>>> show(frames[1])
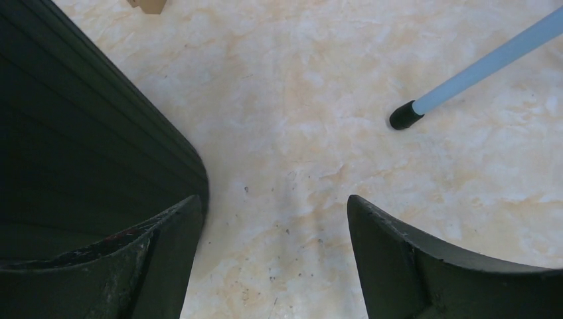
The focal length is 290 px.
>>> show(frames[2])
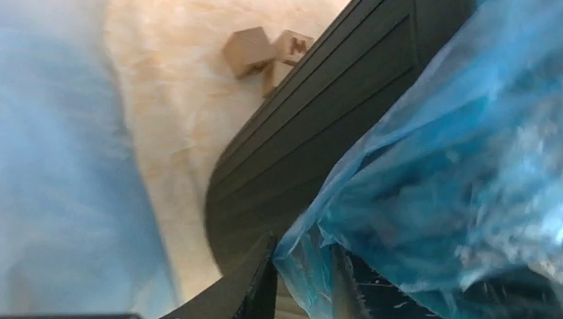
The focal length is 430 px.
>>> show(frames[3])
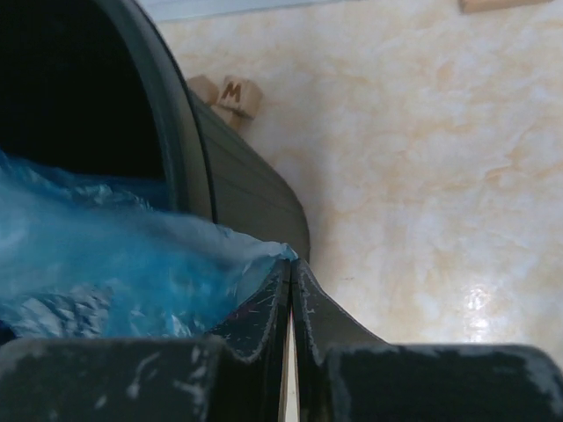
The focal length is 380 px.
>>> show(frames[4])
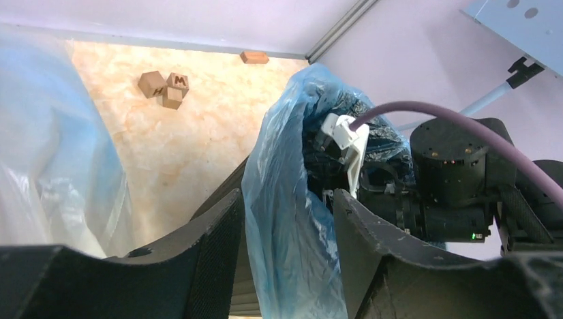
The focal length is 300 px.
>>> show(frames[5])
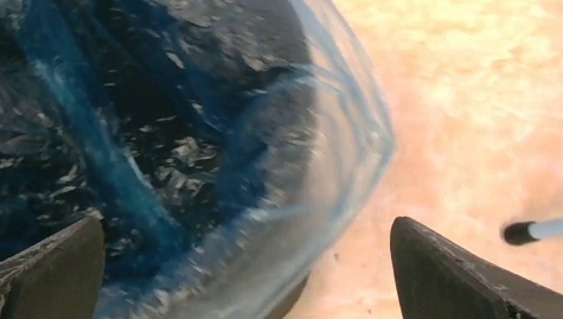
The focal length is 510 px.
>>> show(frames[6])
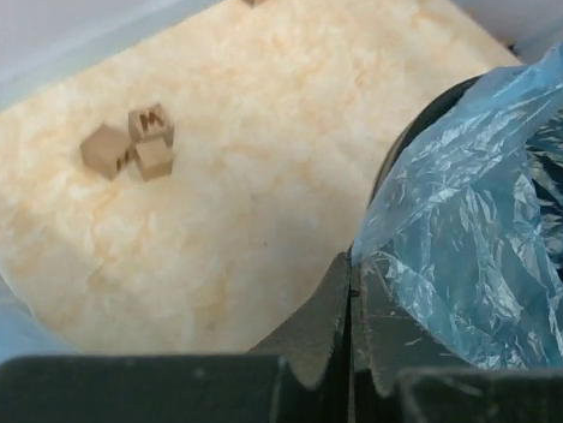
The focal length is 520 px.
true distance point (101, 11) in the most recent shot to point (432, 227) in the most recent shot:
49.3 centimetres
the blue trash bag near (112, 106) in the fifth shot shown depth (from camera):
38.8 centimetres
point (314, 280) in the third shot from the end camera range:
20.2 centimetres
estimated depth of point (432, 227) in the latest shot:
13.8 centimetres
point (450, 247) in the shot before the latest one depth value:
11.8 centimetres
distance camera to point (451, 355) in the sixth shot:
7.4 centimetres
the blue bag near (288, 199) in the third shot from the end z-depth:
20.6 centimetres
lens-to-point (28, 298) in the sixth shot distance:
41.8 centimetres
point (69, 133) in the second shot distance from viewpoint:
16.0 centimetres
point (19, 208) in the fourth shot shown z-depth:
18.0 centimetres
